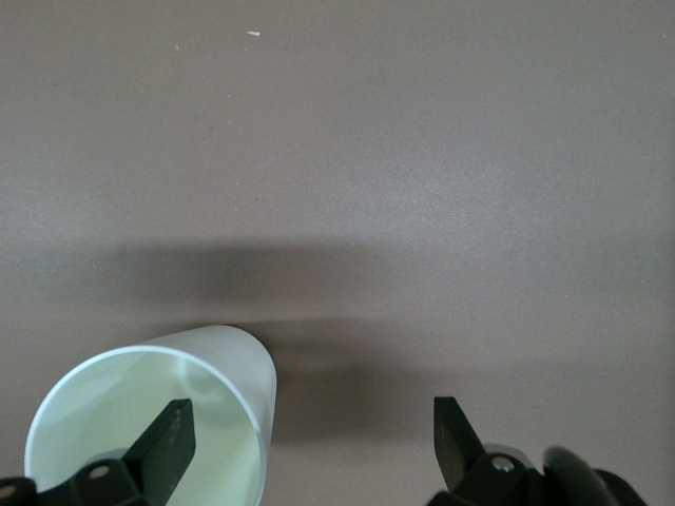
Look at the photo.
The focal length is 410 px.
<question>Give me the direct distance from the spot at pixel (520, 183) to the spot at pixel (205, 440).
(A) 20 centimeters (B) 6 centimeters (C) 11 centimeters (D) 36 centimeters</question>
<answer>(A)</answer>
<question>How far apart are the spot at pixel (401, 334) and the spot at pixel (470, 65) in real space, point to point?
(A) 14 centimeters (B) 28 centimeters</question>
<answer>(A)</answer>
<question>Measure how far the spot at pixel (165, 66) and the spot at pixel (391, 300) are from each other.
(A) 11 centimeters (B) 7 centimeters (C) 16 centimeters</question>
<answer>(C)</answer>
<question>How far is the spot at pixel (391, 300) from where the picture was taken?
(A) 20 centimeters (B) 10 centimeters</question>
<answer>(A)</answer>
<question>camera to the spot at pixel (165, 66) distance pls
(A) 20 centimeters (B) 31 centimeters</question>
<answer>(A)</answer>
<question>Tell me if the spot at pixel (407, 467) is nearer to the camera than 40 centimeters.
(A) Yes (B) No</question>
<answer>(A)</answer>
<question>The spot at pixel (470, 65): less than 30 centimeters from camera?
(A) Yes (B) No</question>
<answer>(A)</answer>
